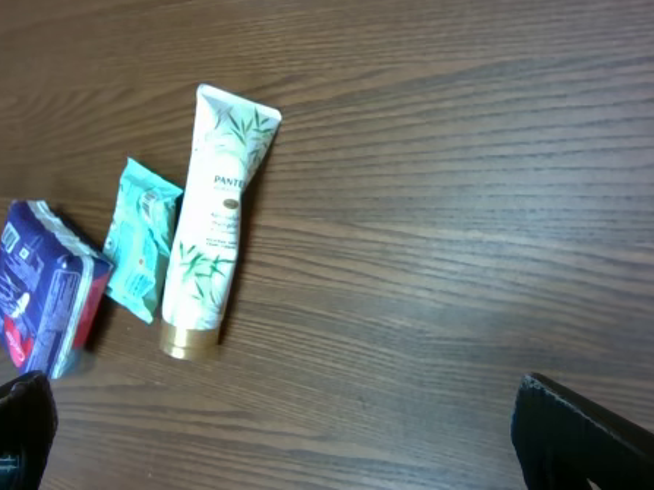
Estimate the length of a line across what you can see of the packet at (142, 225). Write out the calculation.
Real span ≈ 12.4 cm
Edge pixels: (124, 305), (154, 174)
Span in the image = √((154 − 124)² + (305 − 174)²) = 134 px
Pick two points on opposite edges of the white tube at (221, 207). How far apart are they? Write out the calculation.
Real span ≈ 20.9 cm
Edge pixels: (196, 358), (240, 98)
Span in the image = √((240 − 196)² + (358 − 98)²) = 264 px
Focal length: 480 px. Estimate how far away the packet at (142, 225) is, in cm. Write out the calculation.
Depth = focal length × real span ÷ span in the image = 480 × 12.4 ÷ 134 = 44.4 cm
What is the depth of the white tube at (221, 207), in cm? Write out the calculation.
Depth = focal length × real span ÷ span in the image = 480 × 20.9 ÷ 264 = 38.0 cm
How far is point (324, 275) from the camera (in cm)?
37.2
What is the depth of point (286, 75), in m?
0.403
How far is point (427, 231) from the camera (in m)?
0.340
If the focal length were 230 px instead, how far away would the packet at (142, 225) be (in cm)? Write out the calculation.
Depth = focal length × real span ÷ span in the image = 230 × 12.4 ÷ 134 = 21.3 cm
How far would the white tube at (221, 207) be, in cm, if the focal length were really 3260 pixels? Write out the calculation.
Depth = focal length × real span ÷ span in the image = 3260 × 20.9 ÷ 264 = 258.1 cm
